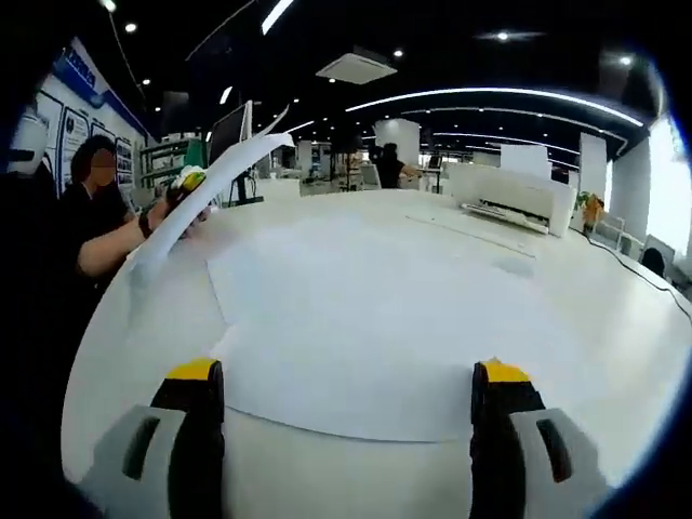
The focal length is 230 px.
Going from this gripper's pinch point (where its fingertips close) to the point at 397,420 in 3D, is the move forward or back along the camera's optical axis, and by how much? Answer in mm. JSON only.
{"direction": "back", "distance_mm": 42}

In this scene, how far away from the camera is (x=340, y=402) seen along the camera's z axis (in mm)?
96

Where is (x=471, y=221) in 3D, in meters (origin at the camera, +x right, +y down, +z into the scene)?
(0.298, -0.098, 0.478)

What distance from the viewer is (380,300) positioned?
18.3cm

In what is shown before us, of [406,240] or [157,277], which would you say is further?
[406,240]

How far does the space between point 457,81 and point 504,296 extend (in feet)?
14.432

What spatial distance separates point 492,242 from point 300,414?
37.8 centimetres

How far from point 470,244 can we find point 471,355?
9.64 inches

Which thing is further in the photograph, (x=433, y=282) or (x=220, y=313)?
(x=433, y=282)

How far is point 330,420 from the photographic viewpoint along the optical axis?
87mm

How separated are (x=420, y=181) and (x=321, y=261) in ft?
11.427

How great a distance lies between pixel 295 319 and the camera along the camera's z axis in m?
0.159

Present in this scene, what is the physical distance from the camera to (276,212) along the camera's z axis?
0.533 m

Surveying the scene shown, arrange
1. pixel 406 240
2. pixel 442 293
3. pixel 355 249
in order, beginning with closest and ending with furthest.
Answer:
pixel 442 293 → pixel 355 249 → pixel 406 240

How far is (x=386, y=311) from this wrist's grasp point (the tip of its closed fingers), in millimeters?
48

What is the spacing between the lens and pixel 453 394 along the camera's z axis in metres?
0.095

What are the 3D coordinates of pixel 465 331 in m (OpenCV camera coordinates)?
(0.085, 0.049, 0.142)

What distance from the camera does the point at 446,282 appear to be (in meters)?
0.209

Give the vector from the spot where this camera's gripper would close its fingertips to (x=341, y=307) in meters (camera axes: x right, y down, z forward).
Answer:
(-0.016, -0.020, 0.046)

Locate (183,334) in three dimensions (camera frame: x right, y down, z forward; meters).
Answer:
(-0.122, 0.054, 0.131)

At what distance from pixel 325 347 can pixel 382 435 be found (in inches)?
2.62

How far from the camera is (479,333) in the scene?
0.451ft

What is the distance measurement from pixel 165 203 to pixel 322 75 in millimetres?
3694

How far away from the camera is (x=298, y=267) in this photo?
240mm

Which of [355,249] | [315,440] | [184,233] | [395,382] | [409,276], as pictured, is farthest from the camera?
[184,233]

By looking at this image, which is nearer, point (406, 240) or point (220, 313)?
point (220, 313)

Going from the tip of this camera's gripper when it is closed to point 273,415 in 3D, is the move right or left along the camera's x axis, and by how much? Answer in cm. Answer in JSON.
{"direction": "left", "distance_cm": 4.6}
